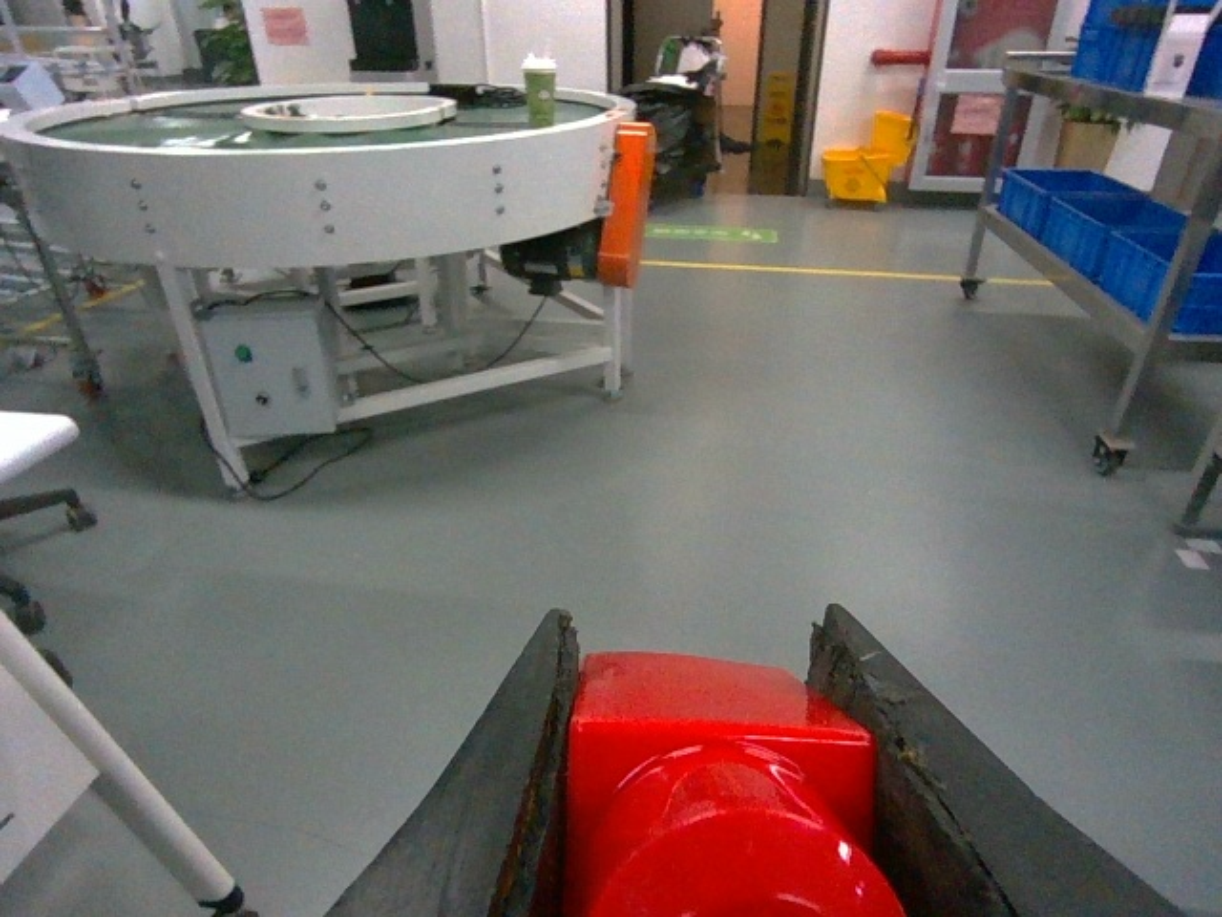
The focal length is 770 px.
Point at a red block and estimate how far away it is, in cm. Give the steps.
Position in the image: (716, 767)
Edges: (568, 784), (873, 784)
Span in pixels = 873 − 568 = 305 px
Real span ≈ 3.1 cm
Depth = focal length × real span / span in pixels = 770 × 3.1 / 305 = 7.8 cm
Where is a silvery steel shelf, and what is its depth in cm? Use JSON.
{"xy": [1156, 316], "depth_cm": 188.0}
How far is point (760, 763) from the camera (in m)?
0.07
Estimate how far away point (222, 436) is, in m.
1.88
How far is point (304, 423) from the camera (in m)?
1.91
